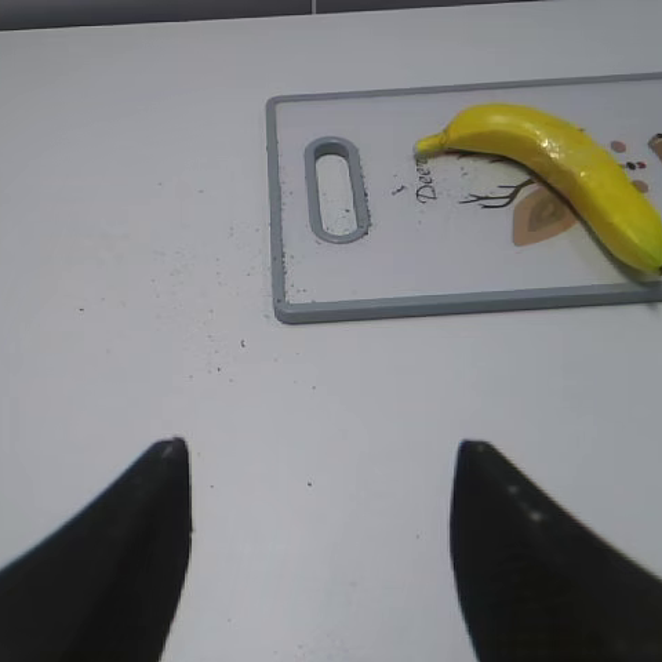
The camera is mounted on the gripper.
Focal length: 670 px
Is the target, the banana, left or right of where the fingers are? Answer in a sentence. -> Pretty sure it's right.
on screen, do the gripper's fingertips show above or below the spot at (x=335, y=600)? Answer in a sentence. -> In the photo, the gripper's fingertips are above the spot at (x=335, y=600).
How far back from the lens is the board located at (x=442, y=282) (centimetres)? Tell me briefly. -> 43.3 cm, roughly.
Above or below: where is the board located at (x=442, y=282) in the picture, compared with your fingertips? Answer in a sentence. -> The board located at (x=442, y=282) appears above the fingertips in the picture.
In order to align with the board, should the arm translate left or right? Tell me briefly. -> Going by the photo, right.
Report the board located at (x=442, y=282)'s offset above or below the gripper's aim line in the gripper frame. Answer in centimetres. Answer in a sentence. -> You'd move 6.2 cm down.
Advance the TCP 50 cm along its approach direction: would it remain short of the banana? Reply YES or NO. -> NO
